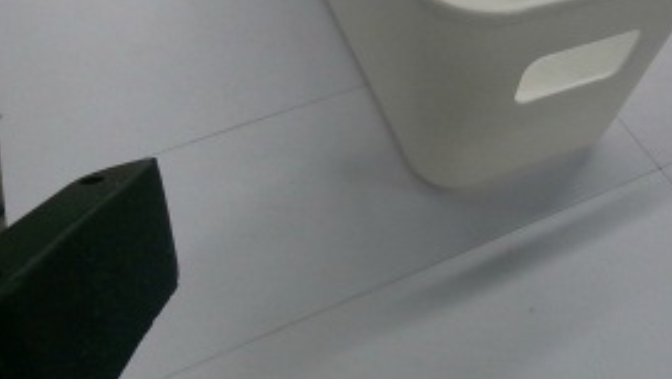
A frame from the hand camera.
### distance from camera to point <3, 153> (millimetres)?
242mm

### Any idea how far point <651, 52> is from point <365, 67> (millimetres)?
116mm

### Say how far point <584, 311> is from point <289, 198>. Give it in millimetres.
120mm

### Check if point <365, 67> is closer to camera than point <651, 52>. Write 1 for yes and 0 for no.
0

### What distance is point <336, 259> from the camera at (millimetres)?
200mm

